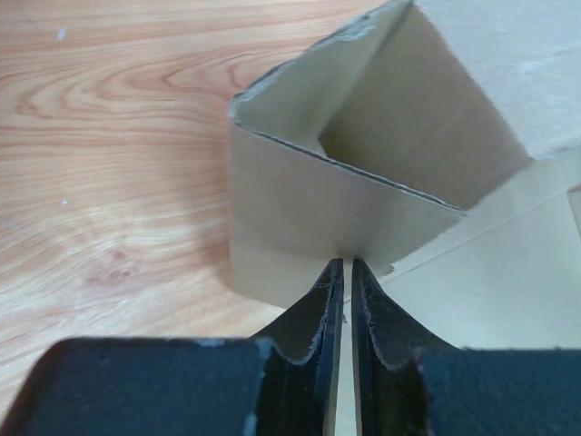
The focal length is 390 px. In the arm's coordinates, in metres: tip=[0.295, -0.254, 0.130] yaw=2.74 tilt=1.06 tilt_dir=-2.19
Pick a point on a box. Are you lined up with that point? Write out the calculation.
Box: at (485, 82)
Spot straight below the gripper: (279, 268)
Gap right in the image ≈ 0.012 m
Gap up in the image ≈ 0.048 m
Image right, in the arm's axes = (cos(yaw), sin(yaw)) = (cos(2.74), sin(2.74)) = (-0.920, 0.391)
Image up, in the arm's axes = (-sin(yaw), cos(yaw)) = (-0.391, -0.920)
Move = gap right × image right + gap up × image up = 0.012 × (-0.920, 0.391) + 0.048 × (-0.391, -0.920) = (-0.030, -0.039) m
Goal = tip + move = (0.295, -0.254) + (-0.030, -0.039) = (0.265, -0.293) m
Length of the move = √((-0.030)² + (-0.039)²) = 0.049 m
Lined up (within 0.02 m)? 0.049 ≥ 0.02, so no
